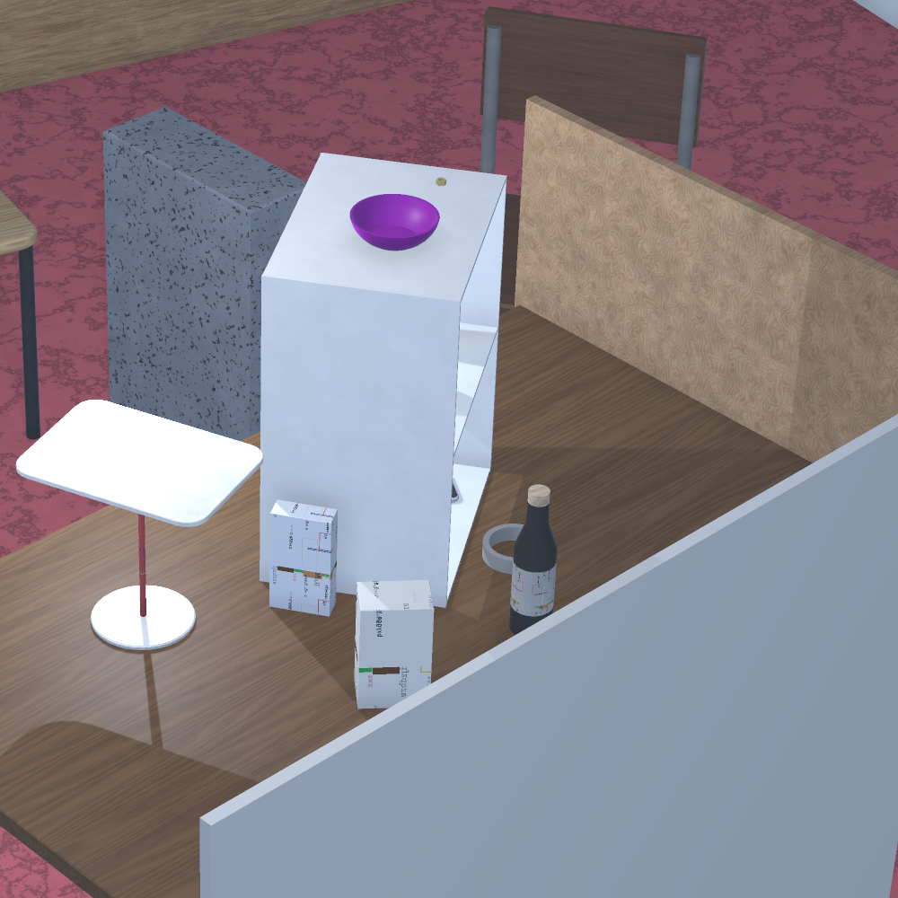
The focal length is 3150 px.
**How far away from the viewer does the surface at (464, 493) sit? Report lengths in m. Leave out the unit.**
4.69

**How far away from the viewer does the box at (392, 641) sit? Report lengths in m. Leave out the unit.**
4.20

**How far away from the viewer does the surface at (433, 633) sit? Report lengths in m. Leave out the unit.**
4.41

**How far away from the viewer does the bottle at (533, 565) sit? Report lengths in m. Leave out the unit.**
4.33

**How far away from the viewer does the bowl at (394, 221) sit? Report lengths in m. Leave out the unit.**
4.34

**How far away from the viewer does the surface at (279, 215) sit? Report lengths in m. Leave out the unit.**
5.61

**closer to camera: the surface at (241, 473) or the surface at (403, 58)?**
surface at (241, 473)

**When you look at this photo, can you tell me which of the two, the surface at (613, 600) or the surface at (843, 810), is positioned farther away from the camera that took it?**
surface at (843, 810)

